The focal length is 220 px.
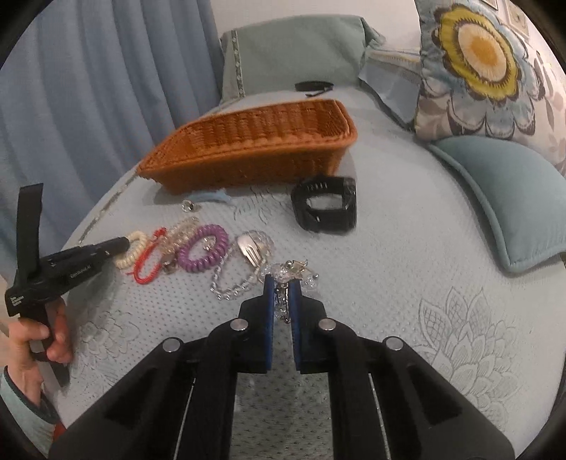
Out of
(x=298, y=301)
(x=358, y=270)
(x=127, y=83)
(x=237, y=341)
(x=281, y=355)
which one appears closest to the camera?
(x=237, y=341)

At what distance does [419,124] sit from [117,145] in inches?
33.78

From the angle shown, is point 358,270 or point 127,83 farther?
point 127,83

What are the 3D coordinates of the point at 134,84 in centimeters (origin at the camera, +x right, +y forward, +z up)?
(-56.3, 54.7, 55.7)

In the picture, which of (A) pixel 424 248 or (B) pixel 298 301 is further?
(A) pixel 424 248

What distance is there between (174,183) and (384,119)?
1.585 ft

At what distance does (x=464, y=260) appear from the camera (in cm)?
15.9

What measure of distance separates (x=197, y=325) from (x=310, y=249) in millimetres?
113

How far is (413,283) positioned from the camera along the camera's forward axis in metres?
0.151

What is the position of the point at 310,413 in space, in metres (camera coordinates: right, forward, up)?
(0.017, 0.097, -0.112)

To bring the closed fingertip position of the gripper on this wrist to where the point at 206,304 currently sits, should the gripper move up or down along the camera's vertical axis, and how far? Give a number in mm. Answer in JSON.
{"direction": "down", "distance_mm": 24}

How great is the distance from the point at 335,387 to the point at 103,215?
0.457m

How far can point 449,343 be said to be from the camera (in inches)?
4.31

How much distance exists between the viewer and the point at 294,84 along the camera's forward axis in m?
0.946

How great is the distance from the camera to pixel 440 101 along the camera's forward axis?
240mm

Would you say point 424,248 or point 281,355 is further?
point 424,248

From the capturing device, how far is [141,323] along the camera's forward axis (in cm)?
15.4

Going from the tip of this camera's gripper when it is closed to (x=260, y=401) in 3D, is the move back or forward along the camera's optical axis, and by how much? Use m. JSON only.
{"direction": "back", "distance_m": 0.024}

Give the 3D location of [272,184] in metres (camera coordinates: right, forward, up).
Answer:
(-0.011, 0.265, 0.056)

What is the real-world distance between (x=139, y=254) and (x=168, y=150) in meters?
0.188

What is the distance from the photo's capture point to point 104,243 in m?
0.187

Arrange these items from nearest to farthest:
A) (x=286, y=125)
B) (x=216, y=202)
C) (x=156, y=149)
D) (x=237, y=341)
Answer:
1. (x=237, y=341)
2. (x=216, y=202)
3. (x=156, y=149)
4. (x=286, y=125)

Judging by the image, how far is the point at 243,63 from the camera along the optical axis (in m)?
0.921

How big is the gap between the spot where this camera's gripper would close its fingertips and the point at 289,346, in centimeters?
4.2

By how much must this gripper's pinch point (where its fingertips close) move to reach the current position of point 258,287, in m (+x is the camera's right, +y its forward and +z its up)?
(-0.020, 0.038, -0.009)

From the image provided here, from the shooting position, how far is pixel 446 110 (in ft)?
0.792

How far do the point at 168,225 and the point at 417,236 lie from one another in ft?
0.917
